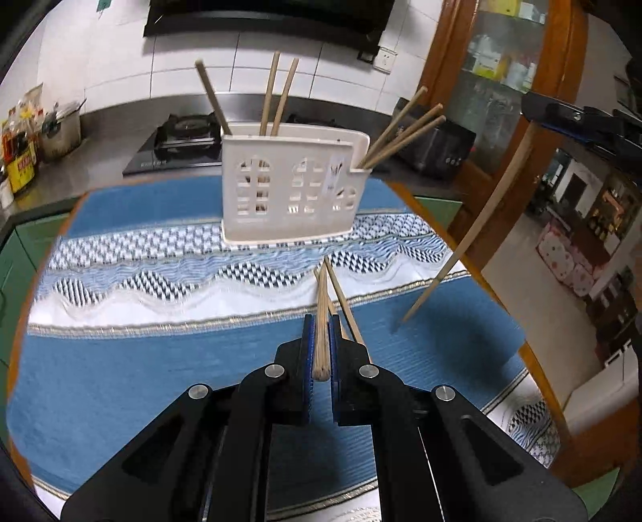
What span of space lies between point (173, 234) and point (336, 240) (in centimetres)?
23.6

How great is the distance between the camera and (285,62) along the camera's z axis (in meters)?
0.72

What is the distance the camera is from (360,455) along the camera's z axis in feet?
0.53

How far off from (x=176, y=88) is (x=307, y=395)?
1056mm

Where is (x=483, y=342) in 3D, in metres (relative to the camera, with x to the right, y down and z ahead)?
(0.218, 0.113, 0.274)

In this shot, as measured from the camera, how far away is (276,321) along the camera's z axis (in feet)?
0.80

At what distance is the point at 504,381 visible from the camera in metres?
0.23

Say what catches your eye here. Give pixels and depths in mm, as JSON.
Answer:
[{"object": "blue tablecloth", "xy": [141, 361], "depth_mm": 170}]

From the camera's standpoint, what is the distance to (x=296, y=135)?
0.959 ft

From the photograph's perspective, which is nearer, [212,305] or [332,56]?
[212,305]

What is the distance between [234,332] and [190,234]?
163 millimetres

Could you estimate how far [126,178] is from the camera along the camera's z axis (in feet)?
1.36

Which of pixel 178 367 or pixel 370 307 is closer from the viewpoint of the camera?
pixel 178 367

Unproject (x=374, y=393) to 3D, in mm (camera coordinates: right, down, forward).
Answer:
(17, 43, 70)

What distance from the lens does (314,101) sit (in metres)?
0.87

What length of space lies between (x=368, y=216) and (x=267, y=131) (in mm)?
231

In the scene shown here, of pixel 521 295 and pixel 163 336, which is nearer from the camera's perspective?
pixel 163 336

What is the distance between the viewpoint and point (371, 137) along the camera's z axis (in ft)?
3.45
